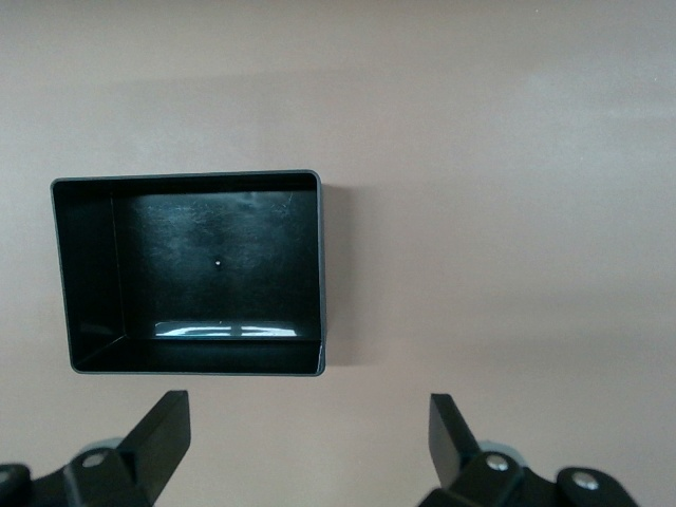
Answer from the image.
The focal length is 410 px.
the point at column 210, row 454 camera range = 0.624 metres.
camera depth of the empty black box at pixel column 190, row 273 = 0.589 metres.
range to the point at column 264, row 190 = 0.563 metres.
